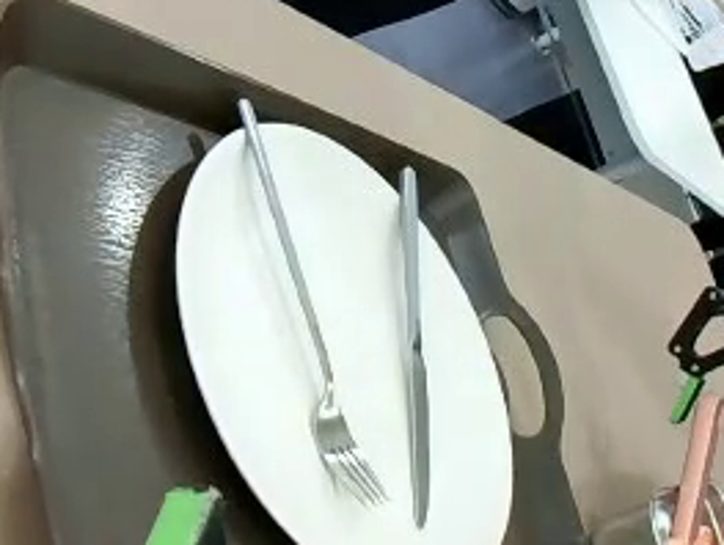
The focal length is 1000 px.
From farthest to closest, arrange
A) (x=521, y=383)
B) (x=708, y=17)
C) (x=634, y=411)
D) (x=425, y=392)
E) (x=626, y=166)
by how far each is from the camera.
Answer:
(x=708, y=17)
(x=626, y=166)
(x=634, y=411)
(x=521, y=383)
(x=425, y=392)

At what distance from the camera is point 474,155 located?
2.556ft

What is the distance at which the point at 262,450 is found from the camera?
0.42m

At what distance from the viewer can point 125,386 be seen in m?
0.39

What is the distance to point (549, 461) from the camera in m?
0.62

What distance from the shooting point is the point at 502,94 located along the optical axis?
313.1cm

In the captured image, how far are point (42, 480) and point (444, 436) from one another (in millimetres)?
266

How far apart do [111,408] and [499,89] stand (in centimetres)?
285.8

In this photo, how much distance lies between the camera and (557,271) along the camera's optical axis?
822 millimetres

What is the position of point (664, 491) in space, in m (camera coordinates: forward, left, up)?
(0.815, -0.255, -0.190)

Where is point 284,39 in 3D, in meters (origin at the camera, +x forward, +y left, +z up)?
(0.609, 0.050, 0.143)

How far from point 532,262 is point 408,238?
0.755 feet

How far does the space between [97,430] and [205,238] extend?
0.355ft

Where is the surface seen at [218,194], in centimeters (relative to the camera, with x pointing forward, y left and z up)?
(45.9, 6.7, 3.6)

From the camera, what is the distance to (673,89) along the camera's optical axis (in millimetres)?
1621

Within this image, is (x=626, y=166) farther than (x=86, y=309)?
Yes

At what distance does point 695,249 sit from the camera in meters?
1.25

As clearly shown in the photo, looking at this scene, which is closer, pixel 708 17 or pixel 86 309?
pixel 86 309

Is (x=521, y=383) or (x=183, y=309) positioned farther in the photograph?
(x=521, y=383)

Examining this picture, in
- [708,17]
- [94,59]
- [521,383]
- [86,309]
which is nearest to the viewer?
[86,309]

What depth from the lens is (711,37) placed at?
2435mm

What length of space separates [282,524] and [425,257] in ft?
0.78

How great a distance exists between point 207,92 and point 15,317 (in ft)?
0.57
